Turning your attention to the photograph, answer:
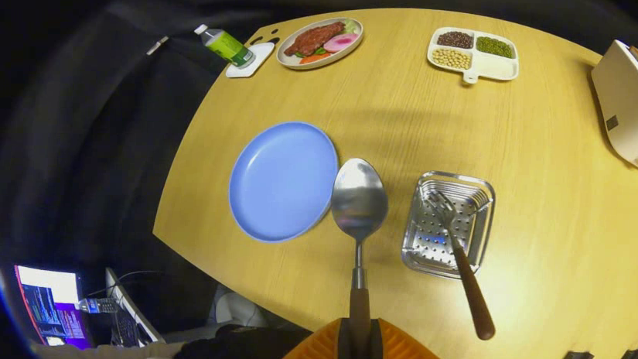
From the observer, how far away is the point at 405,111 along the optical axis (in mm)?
359

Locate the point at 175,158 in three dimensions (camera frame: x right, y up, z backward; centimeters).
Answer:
(-39.0, 8.1, -61.2)

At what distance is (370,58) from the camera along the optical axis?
0.43m

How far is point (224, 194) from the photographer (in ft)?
1.54

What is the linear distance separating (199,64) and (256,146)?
31.04 inches

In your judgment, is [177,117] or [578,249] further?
[177,117]

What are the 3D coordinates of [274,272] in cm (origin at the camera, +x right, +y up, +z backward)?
(-7.3, -15.9, -36.0)

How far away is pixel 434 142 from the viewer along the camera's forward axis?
32.1 centimetres

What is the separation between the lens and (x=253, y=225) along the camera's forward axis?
392 millimetres

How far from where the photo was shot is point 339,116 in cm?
41.0

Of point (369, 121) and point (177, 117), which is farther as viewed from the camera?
point (177, 117)

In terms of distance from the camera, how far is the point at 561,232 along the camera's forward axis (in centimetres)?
19.9

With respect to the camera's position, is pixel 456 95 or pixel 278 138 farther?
pixel 278 138

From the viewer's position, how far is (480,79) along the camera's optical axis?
32.0 centimetres

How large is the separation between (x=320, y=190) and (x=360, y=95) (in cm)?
19.9

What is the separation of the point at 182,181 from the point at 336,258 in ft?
1.46

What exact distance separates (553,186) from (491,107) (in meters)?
0.16
